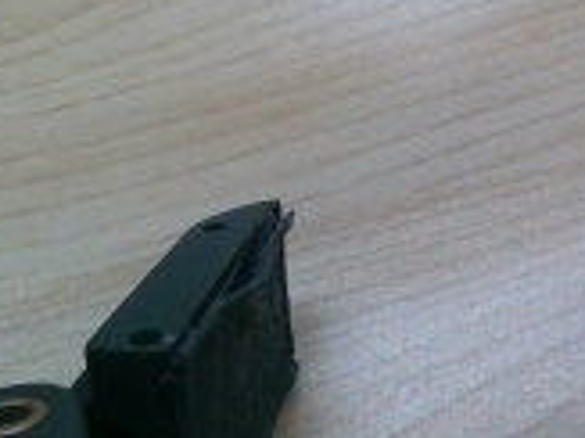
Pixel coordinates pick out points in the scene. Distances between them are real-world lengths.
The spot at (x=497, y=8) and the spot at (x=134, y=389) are 10.0 centimetres apart.
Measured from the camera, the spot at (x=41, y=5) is 15.1 centimetres away.
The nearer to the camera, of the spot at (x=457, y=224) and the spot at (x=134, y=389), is the spot at (x=134, y=389).
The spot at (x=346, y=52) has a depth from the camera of 13.7 centimetres.
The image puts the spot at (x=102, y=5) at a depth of 14.9 centimetres.
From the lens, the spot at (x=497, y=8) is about 13.8 centimetres away.
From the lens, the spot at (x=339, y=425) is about 10.4 centimetres away.
